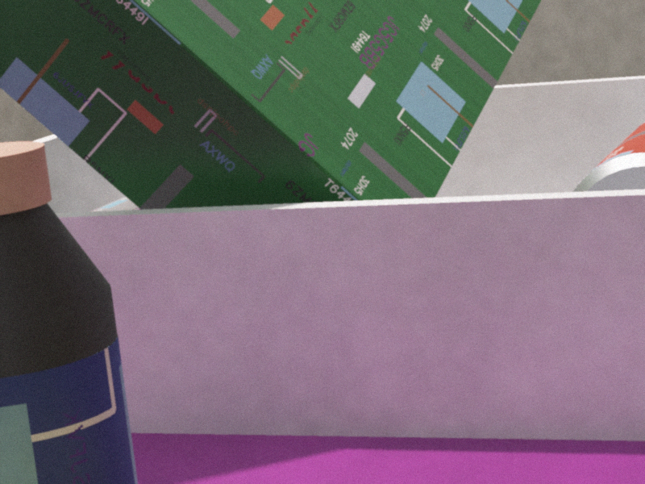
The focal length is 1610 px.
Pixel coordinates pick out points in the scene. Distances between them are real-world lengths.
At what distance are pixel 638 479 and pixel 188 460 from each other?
5.65 inches

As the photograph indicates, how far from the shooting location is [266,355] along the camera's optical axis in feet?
1.703

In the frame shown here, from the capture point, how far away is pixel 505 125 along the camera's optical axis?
2.546ft

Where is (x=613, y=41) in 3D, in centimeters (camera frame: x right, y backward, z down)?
(64.7, -357.8, -44.6)

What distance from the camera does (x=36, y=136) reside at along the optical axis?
4091mm

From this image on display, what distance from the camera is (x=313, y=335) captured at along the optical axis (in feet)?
1.679

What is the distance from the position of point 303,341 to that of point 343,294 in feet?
0.072

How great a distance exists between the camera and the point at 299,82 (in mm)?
533

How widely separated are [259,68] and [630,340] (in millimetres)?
149

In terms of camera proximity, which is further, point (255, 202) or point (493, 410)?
point (255, 202)

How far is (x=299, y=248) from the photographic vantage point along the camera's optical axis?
0.507 meters

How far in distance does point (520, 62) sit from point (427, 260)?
3.216 meters

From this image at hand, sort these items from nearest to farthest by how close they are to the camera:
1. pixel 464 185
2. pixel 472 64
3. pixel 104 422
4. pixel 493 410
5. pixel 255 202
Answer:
1. pixel 104 422
2. pixel 493 410
3. pixel 255 202
4. pixel 472 64
5. pixel 464 185

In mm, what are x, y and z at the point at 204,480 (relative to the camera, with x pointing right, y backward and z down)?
(-36, -488, 72)

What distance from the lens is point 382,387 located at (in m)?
0.507

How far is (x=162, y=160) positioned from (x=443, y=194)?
0.285 meters

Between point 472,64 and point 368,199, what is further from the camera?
point 472,64

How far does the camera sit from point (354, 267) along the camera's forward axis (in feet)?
1.646

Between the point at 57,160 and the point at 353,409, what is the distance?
299 mm

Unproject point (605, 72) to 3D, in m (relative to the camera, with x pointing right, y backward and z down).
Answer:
(0.635, -3.598, -0.380)

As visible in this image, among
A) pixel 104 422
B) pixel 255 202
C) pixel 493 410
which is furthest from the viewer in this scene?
pixel 255 202

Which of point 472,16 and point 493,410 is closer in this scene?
point 493,410

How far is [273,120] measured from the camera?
1.681 ft
